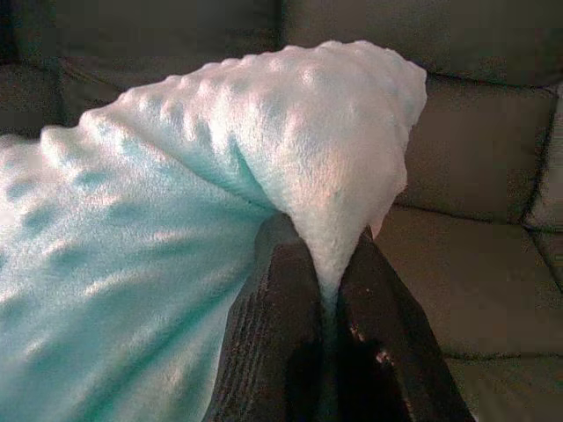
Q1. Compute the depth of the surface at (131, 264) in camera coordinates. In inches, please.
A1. 3.6 inches

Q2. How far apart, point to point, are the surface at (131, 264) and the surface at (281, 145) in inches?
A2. 1.9 inches

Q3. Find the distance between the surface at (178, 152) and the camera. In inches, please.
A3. 4.3 inches

